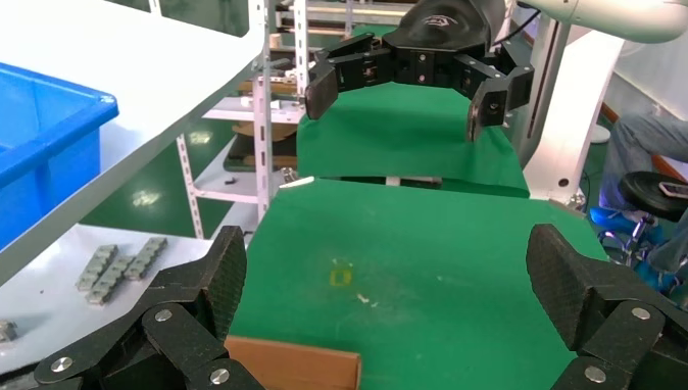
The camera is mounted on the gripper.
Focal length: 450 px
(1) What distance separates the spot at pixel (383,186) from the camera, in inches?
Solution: 33.7 in
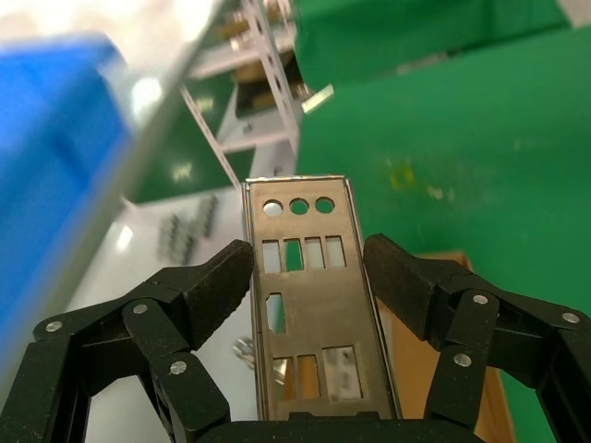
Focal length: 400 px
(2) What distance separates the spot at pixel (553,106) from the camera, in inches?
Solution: 20.3 in
